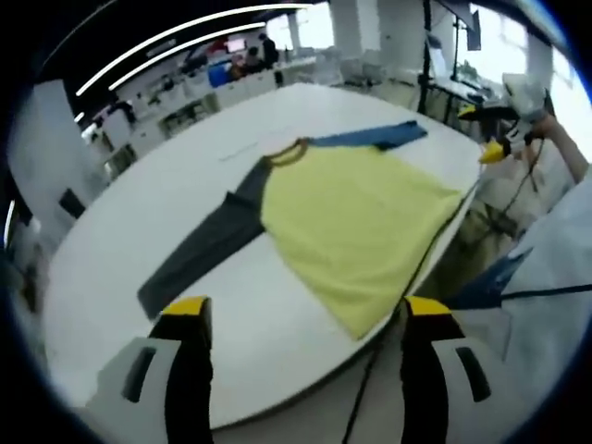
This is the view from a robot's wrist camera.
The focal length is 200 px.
depth from camera for the surface at (146, 212)
(A) 162 cm
(B) 24 cm
(C) 86 cm
(D) 46 cm
D
Which has the larger depth value, the garment at pixel (351, 216) or the surface at (435, 254)?
(A) the garment at pixel (351, 216)
(B) the surface at (435, 254)
A
Which one is deeper in the image, the surface at (329, 377) or the surface at (437, 229)?
(A) the surface at (329, 377)
(B) the surface at (437, 229)
B
Depth-wise, the surface at (333, 183) or the surface at (413, 80): which comes first?
(A) the surface at (413, 80)
(B) the surface at (333, 183)
B
The garment at pixel (351, 216) from the surface at (437, 229), distance?
(A) 17 cm
(B) 171 cm
(C) 79 cm
(D) 36 cm
A
